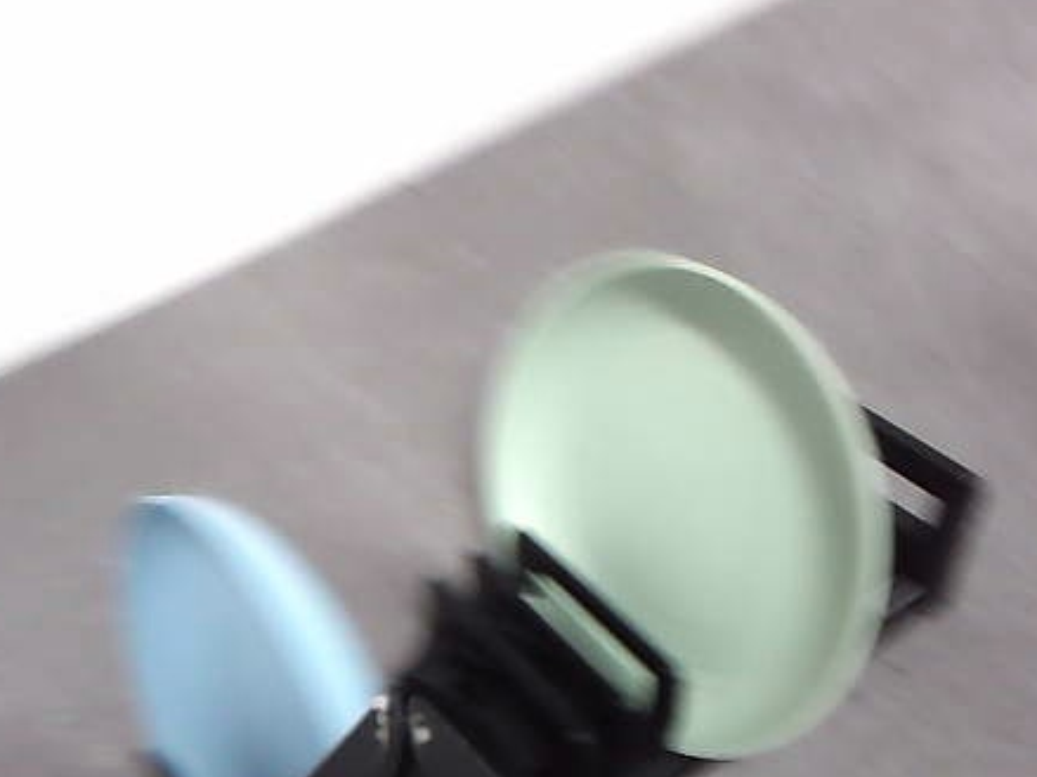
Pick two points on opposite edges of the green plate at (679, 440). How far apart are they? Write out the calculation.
Physical span ≈ 19.9 cm
Opposite edges: (541, 294), (851, 678)
Span in the image = √((851 - 541)² + (678 - 294)²) = 494 px
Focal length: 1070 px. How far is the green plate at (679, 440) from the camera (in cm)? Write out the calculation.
Distance = focal length · physical span / span in the image = 1070 · 19.9 / 494 = 43.1 cm
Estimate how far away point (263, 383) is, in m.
0.69
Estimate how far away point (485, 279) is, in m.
0.72
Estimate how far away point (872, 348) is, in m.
0.62
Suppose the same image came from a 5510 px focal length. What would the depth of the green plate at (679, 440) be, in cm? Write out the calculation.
Distance = focal length · physical span / span in the image = 5510 · 19.9 / 494 = 222.0 cm
